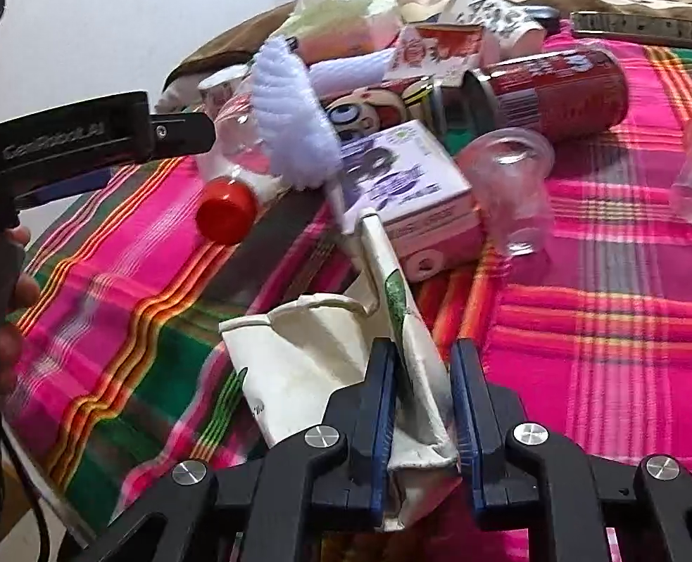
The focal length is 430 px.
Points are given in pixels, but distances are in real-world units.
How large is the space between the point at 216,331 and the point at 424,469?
0.121 metres

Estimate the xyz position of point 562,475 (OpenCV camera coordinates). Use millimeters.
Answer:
(36, 35, 63)

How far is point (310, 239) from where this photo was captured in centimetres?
22.1

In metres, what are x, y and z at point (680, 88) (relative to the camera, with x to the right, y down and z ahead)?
(0.241, -0.140, 0.224)

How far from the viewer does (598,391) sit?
11.7cm

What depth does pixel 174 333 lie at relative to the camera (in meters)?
0.191

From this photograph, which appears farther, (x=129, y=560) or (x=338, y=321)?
(x=338, y=321)

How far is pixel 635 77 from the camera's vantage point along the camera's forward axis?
0.251 m

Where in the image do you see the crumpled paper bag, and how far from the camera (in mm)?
(329,363), 136 mm

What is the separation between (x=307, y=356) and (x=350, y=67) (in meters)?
0.271

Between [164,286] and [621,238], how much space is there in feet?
0.762

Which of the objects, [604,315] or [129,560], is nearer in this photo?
[129,560]

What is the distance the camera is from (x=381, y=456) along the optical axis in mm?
79

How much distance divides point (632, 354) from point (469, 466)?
85 millimetres

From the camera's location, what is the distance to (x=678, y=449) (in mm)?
93

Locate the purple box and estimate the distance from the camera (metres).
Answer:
(421,195), 0.155 metres

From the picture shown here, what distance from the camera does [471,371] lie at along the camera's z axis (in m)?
0.101

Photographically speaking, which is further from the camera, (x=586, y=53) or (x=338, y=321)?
(x=586, y=53)

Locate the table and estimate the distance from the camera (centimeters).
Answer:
[653,342], 11.9 centimeters

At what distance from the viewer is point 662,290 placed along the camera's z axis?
13.1cm
